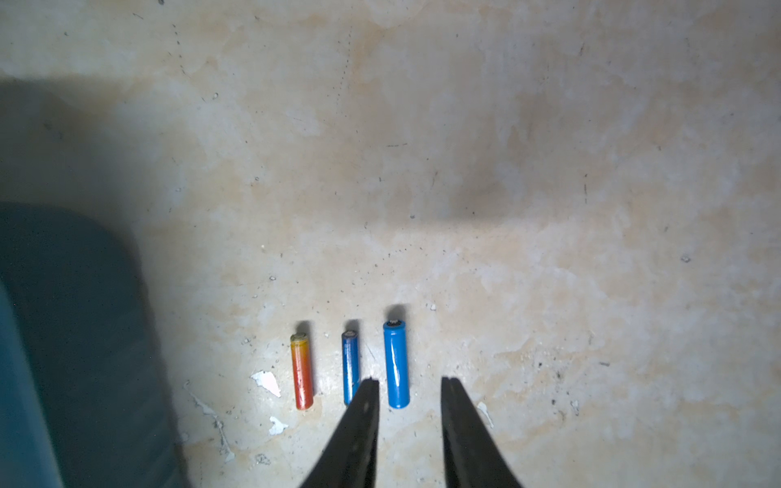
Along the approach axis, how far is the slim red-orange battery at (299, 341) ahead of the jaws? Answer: 5.7 centimetres
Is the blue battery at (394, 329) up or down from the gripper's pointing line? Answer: down
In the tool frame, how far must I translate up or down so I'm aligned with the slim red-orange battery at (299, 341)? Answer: down by 3.5 centimetres
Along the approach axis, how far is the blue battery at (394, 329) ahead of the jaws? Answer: 6.2 centimetres
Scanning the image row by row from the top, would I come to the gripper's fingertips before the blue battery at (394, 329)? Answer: no
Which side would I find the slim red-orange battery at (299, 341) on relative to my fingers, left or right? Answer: left
